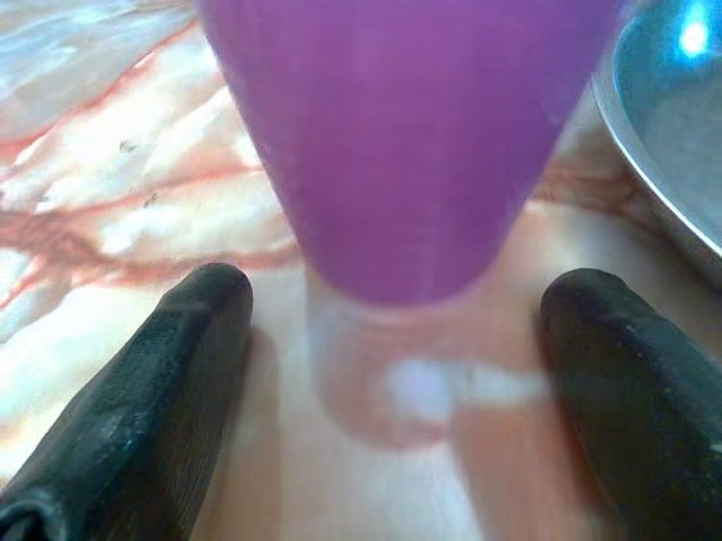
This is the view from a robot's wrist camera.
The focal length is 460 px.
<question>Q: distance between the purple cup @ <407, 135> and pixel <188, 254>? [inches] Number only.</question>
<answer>3.4</answer>
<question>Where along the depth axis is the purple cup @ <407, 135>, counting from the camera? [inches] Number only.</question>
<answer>2.5</answer>
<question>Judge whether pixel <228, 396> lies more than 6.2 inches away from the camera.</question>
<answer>no</answer>
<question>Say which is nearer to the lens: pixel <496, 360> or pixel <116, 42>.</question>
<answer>pixel <496, 360></answer>
